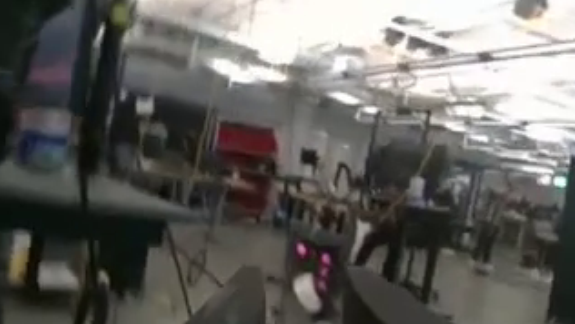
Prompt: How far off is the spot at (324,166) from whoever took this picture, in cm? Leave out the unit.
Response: 505

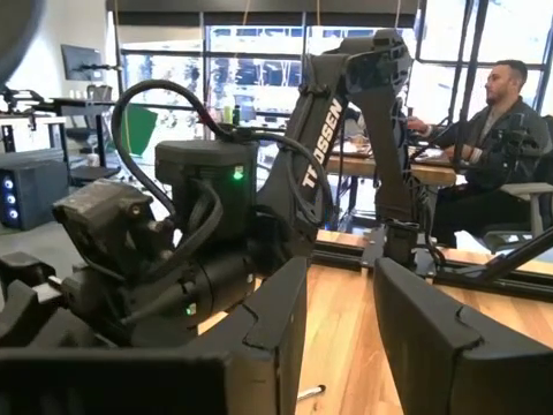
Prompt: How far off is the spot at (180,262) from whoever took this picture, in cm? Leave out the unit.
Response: 23

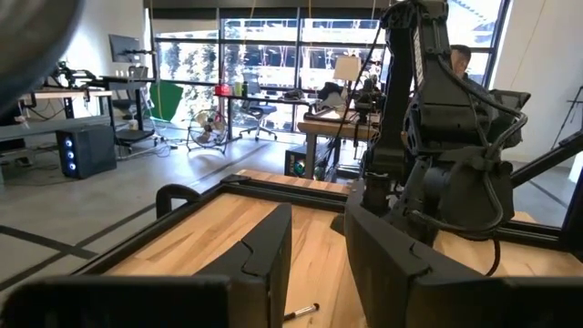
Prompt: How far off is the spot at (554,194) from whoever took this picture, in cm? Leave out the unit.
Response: 309

